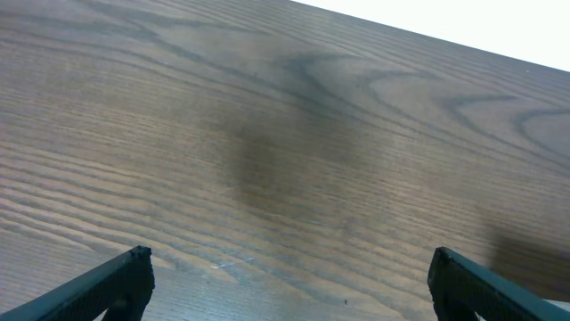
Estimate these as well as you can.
The range from the camera to pixel x=329, y=153 is 323 millimetres.
The range from the camera to pixel x=129, y=165 is 295 millimetres.
The range from the camera to pixel x=409, y=235 is 303 millimetres.
The range from the camera to pixel x=148, y=33 is 347 millimetres.
